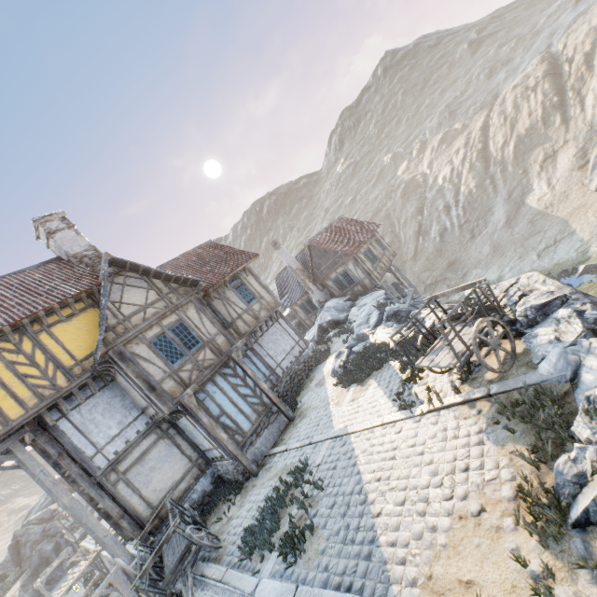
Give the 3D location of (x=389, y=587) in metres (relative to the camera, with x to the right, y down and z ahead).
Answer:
(1.39, 4.42, 4.57)

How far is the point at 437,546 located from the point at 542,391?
3.11 m

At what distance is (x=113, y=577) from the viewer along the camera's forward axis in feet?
44.9

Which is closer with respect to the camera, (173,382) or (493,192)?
(173,382)

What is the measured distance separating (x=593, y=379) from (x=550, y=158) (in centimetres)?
4051

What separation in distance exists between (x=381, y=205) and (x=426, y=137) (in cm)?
1896

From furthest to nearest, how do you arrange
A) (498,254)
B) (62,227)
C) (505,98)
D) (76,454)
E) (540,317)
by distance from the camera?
1. (505,98)
2. (498,254)
3. (62,227)
4. (76,454)
5. (540,317)

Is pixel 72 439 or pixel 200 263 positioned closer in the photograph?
pixel 72 439

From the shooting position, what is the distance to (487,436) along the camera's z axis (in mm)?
5445

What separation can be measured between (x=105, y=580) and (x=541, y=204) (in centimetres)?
4509

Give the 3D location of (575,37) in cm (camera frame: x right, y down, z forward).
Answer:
(3475, -3275, 3750)

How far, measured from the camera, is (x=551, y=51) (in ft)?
142

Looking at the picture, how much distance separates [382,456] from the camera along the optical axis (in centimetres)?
702

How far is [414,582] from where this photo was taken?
4371 mm

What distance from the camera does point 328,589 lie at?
5.28 meters

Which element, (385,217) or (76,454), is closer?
(76,454)

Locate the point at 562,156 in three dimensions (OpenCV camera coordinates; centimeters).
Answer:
(2822, -1524, 3197)

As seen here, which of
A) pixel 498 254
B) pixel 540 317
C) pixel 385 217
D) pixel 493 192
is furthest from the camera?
pixel 385 217

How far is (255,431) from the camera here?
40.4ft

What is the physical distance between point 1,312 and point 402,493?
47.0ft

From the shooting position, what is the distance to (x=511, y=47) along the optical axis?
193 ft

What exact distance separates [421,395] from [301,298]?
2005 centimetres

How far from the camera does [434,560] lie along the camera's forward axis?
14.5ft
